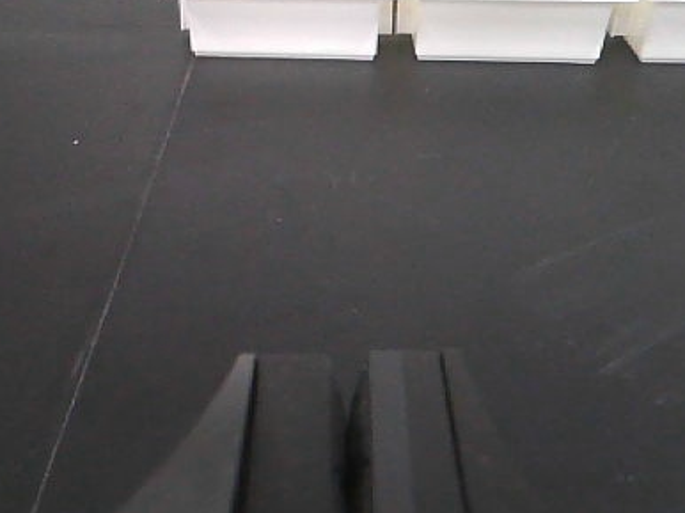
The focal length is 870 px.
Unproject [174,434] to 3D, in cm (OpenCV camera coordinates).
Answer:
(-6.1, 6.5, 32.9)

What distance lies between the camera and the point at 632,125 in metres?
0.546

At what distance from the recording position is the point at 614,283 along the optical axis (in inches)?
16.15

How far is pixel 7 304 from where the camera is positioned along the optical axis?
1.277ft

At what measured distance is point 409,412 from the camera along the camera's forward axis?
9.7cm

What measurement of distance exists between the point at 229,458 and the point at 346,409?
0.018m

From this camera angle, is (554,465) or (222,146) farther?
(222,146)

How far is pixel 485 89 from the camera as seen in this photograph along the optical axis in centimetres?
58.6

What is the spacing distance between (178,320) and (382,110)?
9.16 inches

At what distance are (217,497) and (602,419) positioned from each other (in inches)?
11.12

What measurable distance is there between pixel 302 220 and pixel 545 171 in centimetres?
14.7

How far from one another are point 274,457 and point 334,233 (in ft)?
1.144

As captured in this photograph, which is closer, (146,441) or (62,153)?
(146,441)

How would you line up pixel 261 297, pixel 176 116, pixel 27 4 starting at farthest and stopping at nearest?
pixel 27 4 > pixel 176 116 > pixel 261 297

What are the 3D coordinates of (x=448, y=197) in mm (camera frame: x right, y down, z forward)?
(57, -32, 470)

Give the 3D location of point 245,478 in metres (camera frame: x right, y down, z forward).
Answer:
(-0.010, 0.022, 0.089)

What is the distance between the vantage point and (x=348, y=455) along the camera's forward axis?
0.093 metres

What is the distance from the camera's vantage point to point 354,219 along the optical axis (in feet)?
1.482

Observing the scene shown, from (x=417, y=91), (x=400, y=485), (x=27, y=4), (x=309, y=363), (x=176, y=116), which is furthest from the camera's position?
(x=27, y=4)

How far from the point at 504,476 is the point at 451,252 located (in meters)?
0.342

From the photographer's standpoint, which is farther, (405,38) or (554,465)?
(405,38)

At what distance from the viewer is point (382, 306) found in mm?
393

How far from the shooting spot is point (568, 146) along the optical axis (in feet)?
1.712
